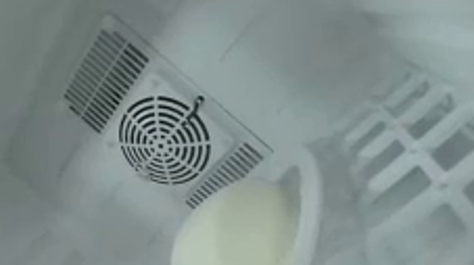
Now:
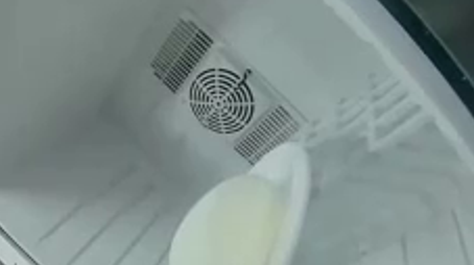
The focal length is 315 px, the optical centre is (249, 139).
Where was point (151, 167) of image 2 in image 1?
[77, 233]
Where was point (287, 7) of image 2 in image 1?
[252, 7]
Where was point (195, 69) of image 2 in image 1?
[125, 100]
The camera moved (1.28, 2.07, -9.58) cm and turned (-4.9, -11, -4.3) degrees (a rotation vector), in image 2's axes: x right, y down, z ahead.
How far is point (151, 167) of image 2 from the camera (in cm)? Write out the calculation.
Same point in image 1: (77, 233)
Lens distortion: too large to triangulate
Depth by eye ≈ 44.8 cm
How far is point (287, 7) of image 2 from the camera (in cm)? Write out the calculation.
Same point in image 1: (252, 7)
Lens distortion: too large to triangulate
Depth by eye ≈ 29.6 cm
